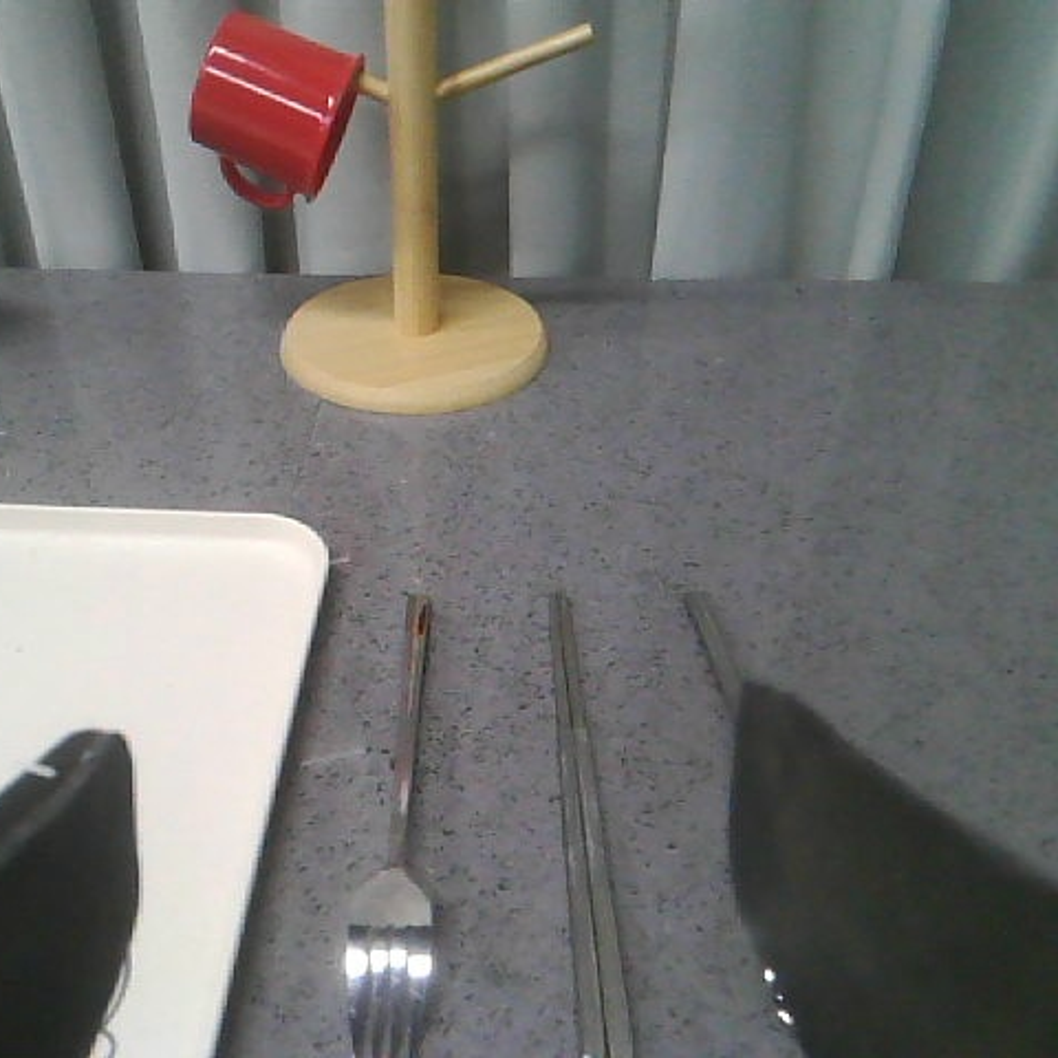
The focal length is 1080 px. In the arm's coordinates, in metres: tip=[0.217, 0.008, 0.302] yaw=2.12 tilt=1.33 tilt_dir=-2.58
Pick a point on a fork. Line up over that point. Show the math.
Fork: pixel (389, 959)
Going straight down, the gripper lands: below the image
Gap right in the image: about -0.024 m
Gap up in the image: about 0.103 m
Image right, in the arm's axes = (cos(yaw), sin(yaw)) = (cos(2.12), sin(2.12)) = (-0.522, 0.853)
Image up, in the arm's axes = (-sin(yaw), cos(yaw)) = (-0.853, -0.522)
Move = gap right * image right + gap up * image up = -0.024 * (-0.522, 0.853) + 0.103 * (-0.853, -0.522) = (-0.075, -0.074) m
Target = tip + move = (0.217, 0.008) + (-0.075, -0.074) = (0.142, -0.066) m
Distance to move = sqrt((-0.075)^2 + (-0.074)^2) = 0.105 m
Already lined up (within 0.02 m)? 0.105 >= 0.02, so no
